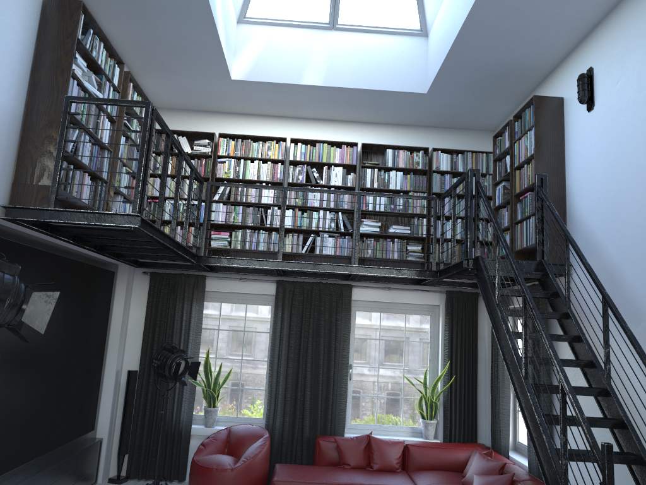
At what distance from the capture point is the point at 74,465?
5520 mm

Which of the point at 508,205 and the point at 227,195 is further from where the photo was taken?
the point at 227,195

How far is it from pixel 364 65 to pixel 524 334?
375 cm

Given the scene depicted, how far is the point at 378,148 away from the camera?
23.6 feet

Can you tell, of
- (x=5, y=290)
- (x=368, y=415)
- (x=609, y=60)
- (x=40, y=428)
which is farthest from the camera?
(x=368, y=415)

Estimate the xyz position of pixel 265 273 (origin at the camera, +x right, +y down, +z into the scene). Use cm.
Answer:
(-71, 66, 692)

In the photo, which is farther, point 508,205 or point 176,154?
point 176,154

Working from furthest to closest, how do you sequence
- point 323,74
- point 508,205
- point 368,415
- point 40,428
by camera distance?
1. point 368,415
2. point 323,74
3. point 508,205
4. point 40,428

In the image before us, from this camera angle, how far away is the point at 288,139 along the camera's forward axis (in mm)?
7310

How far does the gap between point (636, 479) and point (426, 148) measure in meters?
4.47

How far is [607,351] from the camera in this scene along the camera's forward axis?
12.5 feet

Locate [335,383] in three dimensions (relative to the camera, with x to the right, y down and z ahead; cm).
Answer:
(15, 195, 668)

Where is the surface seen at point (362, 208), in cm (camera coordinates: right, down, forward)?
(49, -14, 689)

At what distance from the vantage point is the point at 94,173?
4750mm

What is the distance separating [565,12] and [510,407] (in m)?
4.27

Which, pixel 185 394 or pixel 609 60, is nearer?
pixel 609 60

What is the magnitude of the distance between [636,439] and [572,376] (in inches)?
58.2

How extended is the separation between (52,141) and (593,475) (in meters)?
4.84

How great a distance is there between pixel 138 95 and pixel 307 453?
4.41 metres

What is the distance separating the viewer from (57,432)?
5.26 m

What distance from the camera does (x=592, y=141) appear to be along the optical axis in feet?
15.7

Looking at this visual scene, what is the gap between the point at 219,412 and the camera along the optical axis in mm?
6777

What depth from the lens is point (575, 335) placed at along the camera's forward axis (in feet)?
14.0
